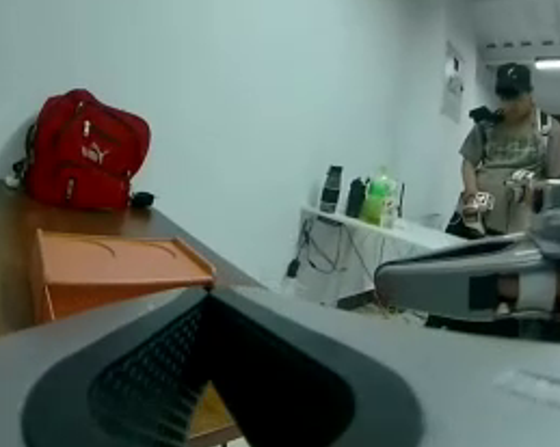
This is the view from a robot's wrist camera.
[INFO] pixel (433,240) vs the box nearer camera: box
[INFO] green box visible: False
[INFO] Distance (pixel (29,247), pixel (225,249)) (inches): 40
